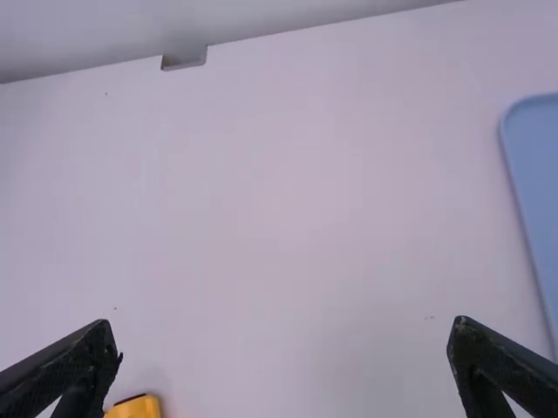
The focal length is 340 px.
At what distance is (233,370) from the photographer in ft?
0.98

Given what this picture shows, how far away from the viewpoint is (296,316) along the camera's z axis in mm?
303

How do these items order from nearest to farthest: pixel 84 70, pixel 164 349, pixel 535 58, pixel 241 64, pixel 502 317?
pixel 502 317 < pixel 164 349 < pixel 535 58 < pixel 241 64 < pixel 84 70

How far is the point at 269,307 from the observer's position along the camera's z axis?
1.020ft

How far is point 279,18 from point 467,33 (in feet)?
0.73

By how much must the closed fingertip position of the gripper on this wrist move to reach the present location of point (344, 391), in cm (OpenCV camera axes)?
(5.1, 10.9, 17.9)

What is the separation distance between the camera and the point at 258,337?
0.996 ft

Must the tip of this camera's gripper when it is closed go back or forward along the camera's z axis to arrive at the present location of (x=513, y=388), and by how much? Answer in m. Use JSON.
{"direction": "back", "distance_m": 0.026}

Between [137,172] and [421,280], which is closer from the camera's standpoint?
[421,280]

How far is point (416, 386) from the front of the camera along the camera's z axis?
264 mm

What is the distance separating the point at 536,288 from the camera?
269 millimetres

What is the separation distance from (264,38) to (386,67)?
0.16m

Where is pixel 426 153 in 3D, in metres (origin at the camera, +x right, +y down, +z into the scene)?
(0.142, -0.057, 0.329)

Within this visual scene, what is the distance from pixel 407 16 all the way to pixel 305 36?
12.0cm

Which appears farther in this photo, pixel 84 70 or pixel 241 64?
pixel 84 70

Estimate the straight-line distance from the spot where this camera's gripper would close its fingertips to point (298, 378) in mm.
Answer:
217

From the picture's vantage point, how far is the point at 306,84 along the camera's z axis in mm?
391

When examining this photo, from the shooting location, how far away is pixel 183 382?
30.4 centimetres

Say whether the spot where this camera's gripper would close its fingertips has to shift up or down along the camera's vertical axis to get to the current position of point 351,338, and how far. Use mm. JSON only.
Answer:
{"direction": "down", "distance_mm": 71}

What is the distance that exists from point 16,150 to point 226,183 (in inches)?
12.59

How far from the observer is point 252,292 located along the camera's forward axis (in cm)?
31.9

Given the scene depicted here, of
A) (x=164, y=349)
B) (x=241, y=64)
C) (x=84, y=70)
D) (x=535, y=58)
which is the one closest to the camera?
(x=164, y=349)

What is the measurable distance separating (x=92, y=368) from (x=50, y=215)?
0.40m

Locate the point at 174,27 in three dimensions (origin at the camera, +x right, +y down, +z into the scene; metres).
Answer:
(-0.140, -0.247, 0.450)

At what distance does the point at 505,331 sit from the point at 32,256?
0.48m

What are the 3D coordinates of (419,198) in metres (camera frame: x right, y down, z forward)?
(0.129, -0.013, 0.315)

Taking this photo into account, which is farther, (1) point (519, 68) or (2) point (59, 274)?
(2) point (59, 274)
